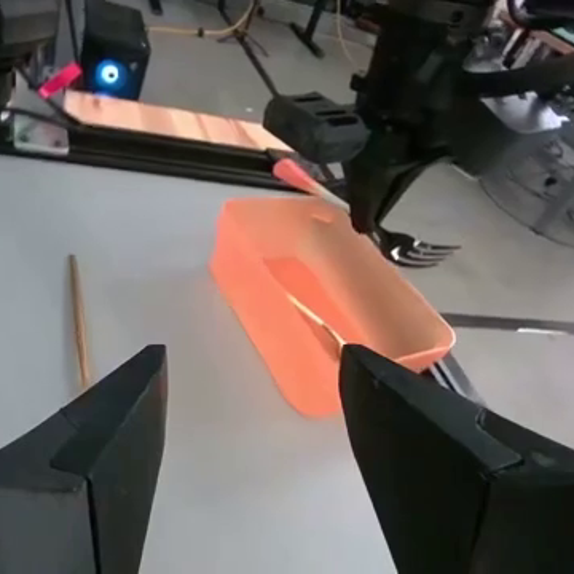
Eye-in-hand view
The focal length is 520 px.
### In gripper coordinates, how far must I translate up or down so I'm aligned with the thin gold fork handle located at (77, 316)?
3.9 inches down

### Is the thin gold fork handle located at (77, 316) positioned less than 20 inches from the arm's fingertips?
Yes

